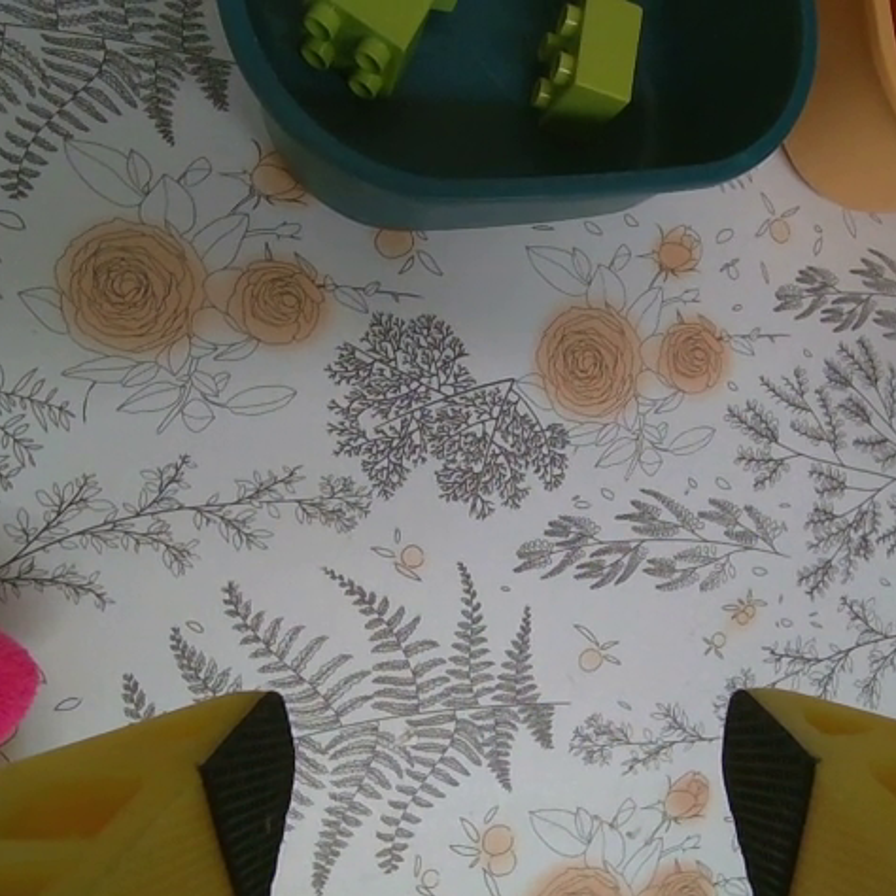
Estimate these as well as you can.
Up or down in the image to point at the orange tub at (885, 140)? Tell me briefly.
The gripper should go up.
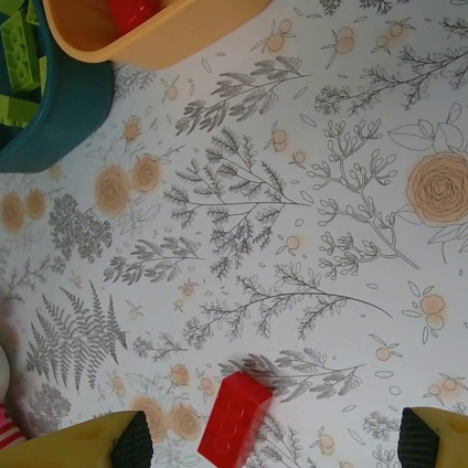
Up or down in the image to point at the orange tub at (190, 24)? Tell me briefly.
The gripper should go up.
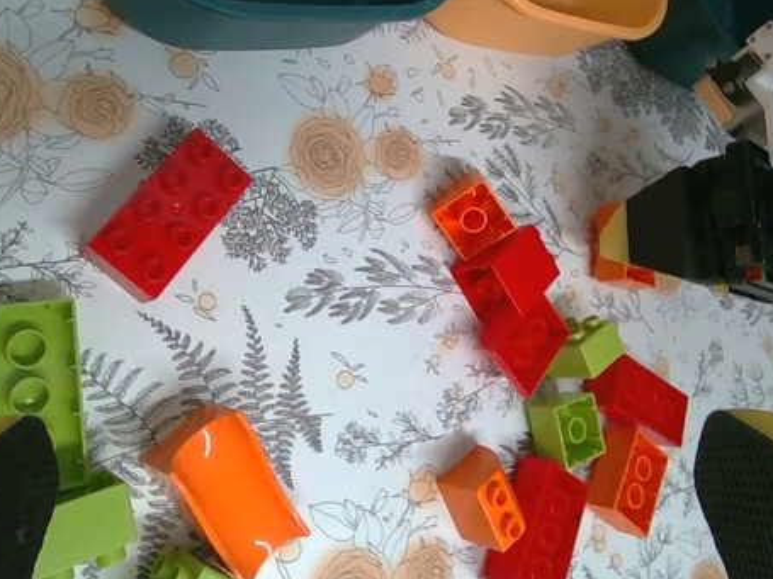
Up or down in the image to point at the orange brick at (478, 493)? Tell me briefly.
The gripper should go down.
